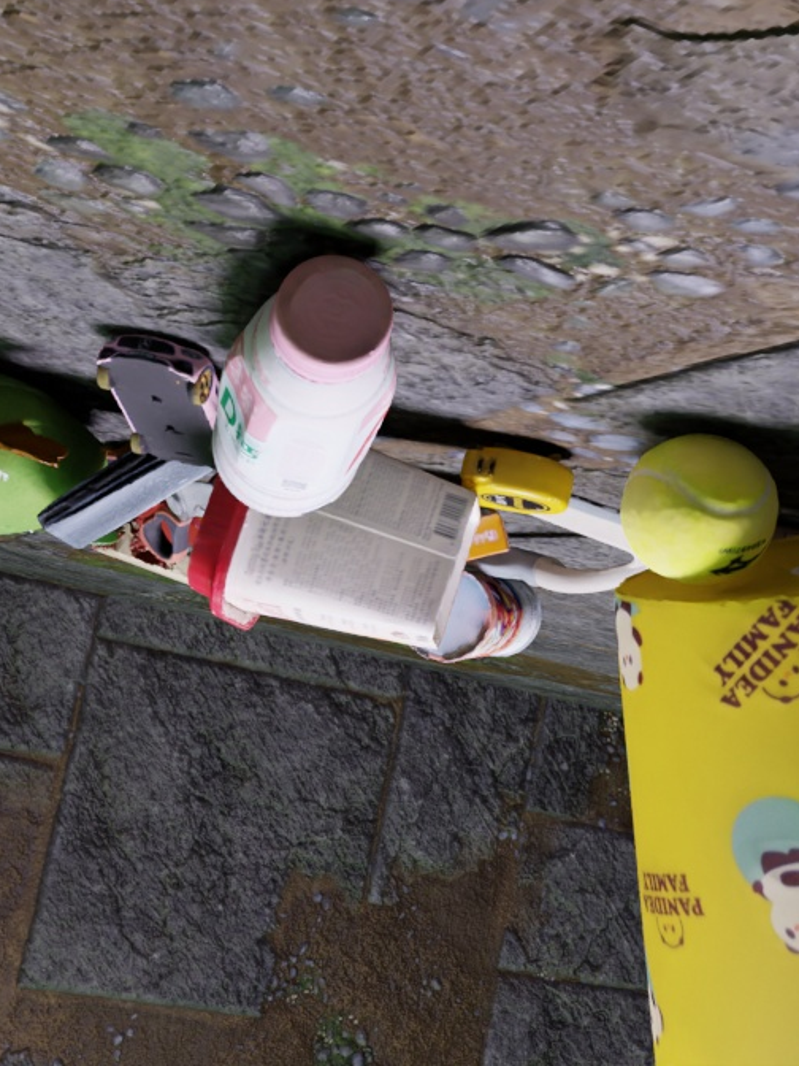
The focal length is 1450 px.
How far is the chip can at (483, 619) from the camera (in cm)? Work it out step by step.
Opposite edges: (419, 652), (536, 594)
True span parallel to the image plane ≈ 10.2 cm
Span in the image = √((536 - 419)² + (652 - 594)²) = 131 px
Distance from the camera = focal length × true span / span in the image = 1450 × 10.2 / 131 = 112.9 cm
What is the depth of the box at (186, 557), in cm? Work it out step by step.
Opposite edges: (97, 546), (247, 629)
True span parallel to the image plane ≈ 13.3 cm
Span in the image = √((247 - 97)² + (629 - 546)²) = 171 px
Distance from the camera = focal length × true span / span in the image = 1450 × 13.3 / 171 = 112.8 cm
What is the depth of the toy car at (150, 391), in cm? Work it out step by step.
Opposite edges: (158, 334), (159, 458)
True span parallel to the image plane ≈ 6.1 cm
Span in the image = √((159 - 158)² + (458 - 334)²) = 124 px
Distance from the camera = focal length × true span / span in the image = 1450 × 6.1 / 124 = 71.3 cm
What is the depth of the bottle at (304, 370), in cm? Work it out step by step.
Opposite edges: (365, 265), (248, 508)
True span parallel to the image plane ≈ 10.6 cm
Span in the image = √((365 - 248)² + (508 - 265)²) = 270 px
Distance from the camera = focal length × true span / span in the image = 1450 × 10.6 / 270 = 56.9 cm
